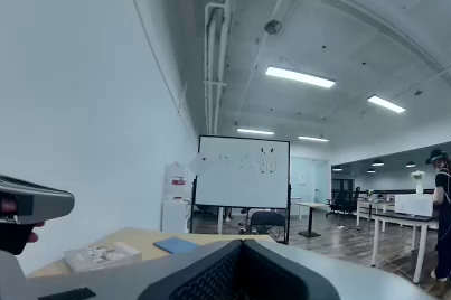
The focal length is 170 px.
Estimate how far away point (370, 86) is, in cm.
337.5
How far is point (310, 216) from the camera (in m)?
3.616
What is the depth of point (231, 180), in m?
2.082
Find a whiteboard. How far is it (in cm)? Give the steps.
Pixel: (244, 174)
Edge pixels: (193, 170), (287, 174)
Size in pixels = √((287 − 193)² + (174 − 170)²) = 94 px
Real size ≈ 119.4 cm
Depth = focal length × real size ÷ size in pixels = 170 × 119.4 ÷ 94 = 215.9 cm
